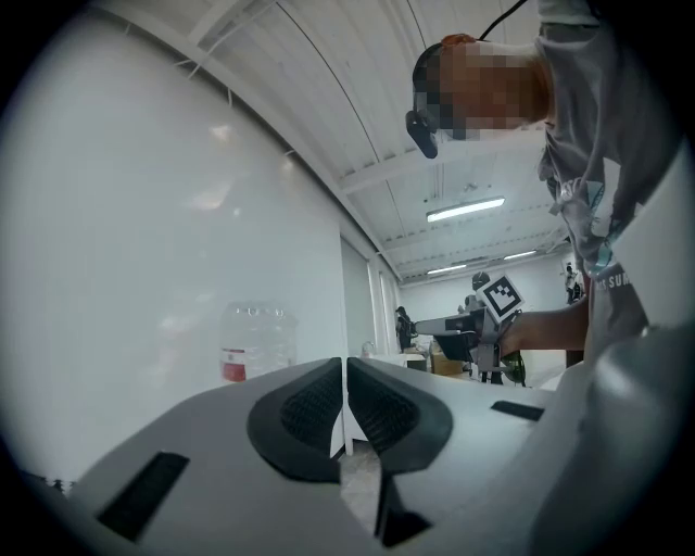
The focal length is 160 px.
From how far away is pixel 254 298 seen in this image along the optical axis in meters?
0.761

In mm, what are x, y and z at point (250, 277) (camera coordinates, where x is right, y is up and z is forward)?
(-484, 5, 763)

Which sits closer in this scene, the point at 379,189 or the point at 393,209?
the point at 379,189

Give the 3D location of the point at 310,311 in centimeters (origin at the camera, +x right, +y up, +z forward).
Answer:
(-25.5, -23.4, 113.9)

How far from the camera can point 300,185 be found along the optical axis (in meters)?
1.345

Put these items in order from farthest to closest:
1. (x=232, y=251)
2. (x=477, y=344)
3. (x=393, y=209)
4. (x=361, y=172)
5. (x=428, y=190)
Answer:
(x=393, y=209)
(x=428, y=190)
(x=361, y=172)
(x=232, y=251)
(x=477, y=344)

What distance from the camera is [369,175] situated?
1.562 meters

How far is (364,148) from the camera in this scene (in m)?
1.360

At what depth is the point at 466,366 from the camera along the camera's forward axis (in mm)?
2675

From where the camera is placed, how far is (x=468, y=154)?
1137 mm

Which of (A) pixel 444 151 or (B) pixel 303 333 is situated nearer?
(B) pixel 303 333

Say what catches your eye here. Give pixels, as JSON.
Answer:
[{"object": "bottle", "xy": [253, 342]}]

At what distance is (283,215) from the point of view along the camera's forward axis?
3.559ft

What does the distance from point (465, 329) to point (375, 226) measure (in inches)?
106.95

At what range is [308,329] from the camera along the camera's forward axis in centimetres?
108.4

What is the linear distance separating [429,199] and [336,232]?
147.4 centimetres

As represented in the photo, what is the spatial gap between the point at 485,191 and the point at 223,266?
3129mm

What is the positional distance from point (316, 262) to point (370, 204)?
138.7cm
